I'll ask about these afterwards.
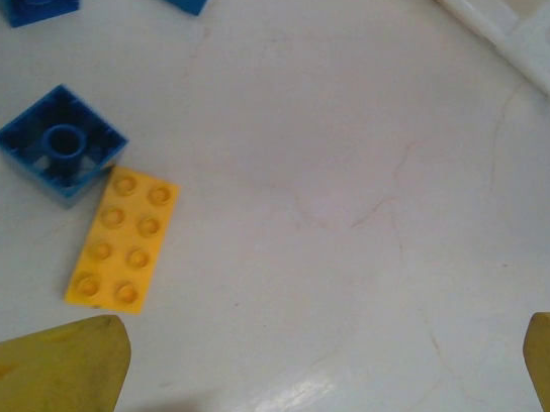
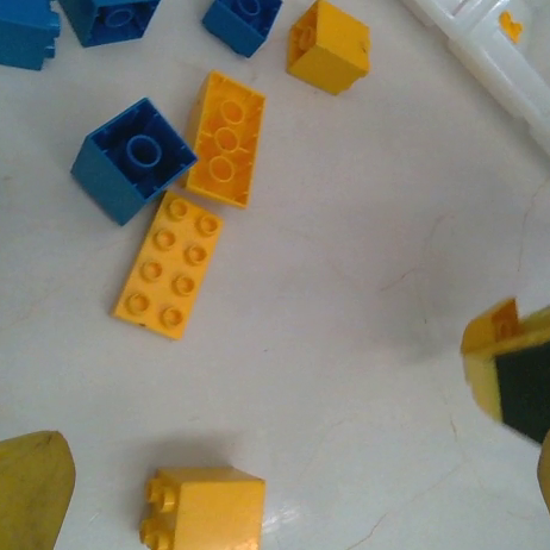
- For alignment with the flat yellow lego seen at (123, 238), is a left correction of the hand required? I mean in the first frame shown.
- Yes
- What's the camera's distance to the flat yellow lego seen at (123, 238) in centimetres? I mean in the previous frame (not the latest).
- Somewhere near 18.1 cm.
